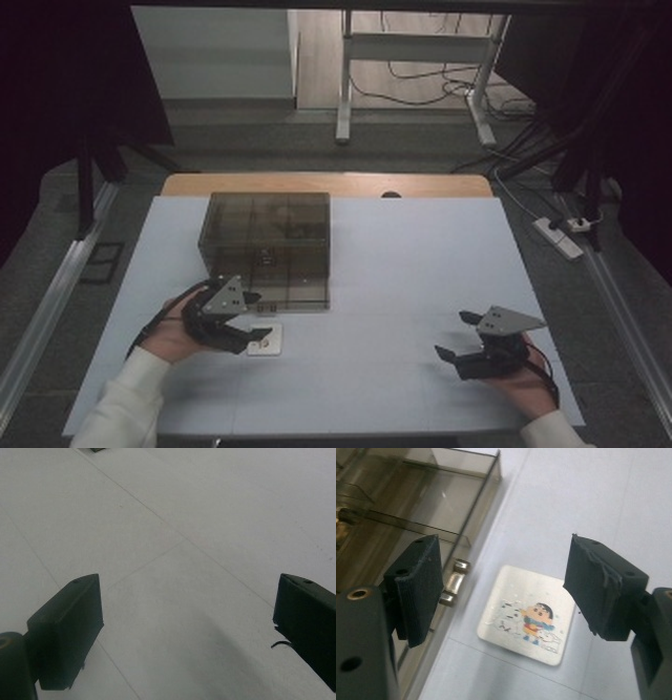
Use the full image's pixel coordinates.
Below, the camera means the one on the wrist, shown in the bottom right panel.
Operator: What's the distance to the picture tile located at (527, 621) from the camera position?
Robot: 15.8 centimeters
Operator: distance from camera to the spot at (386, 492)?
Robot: 17.5 centimeters
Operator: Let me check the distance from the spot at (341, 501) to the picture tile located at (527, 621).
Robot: 14.6 centimeters
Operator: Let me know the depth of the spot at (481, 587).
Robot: 17.3 centimeters
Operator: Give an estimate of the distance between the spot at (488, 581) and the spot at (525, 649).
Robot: 5.5 centimeters
